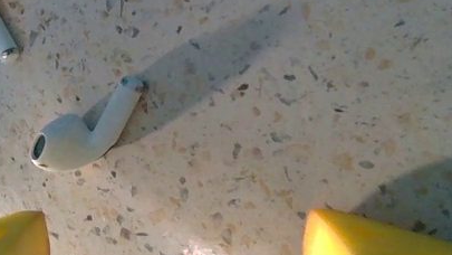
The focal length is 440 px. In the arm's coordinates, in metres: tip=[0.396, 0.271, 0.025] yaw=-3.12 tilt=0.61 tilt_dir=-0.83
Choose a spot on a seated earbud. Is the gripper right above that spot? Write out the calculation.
Seated earbud: pixel (64, 147)
Spot straight below the gripper: (198, 213)
Error right in the image: about -0.030 m
Error up in the image: about 0.017 m
Image right, in the arm's axes = (cos(yaw), sin(yaw)) = (cos(-3.12), sin(-3.12)) = (-1.000, -0.022)
Image up, in the arm's axes = (-sin(yaw), cos(yaw)) = (0.022, -1.000)
Move = error right * image right + error up * image up = -0.030 * (-1.000, -0.022) + 0.017 * (0.022, -1.000) = (0.030, -0.016) m
Goal = tip + move = (0.396, 0.271) + (0.030, -0.016) = (0.426, 0.255) m
Distance to move = sqrt(0.030^2 + (-0.016)^2) = 0.034 m
Lined up (within 0.02 m)? 0.034 >= 0.02, so no
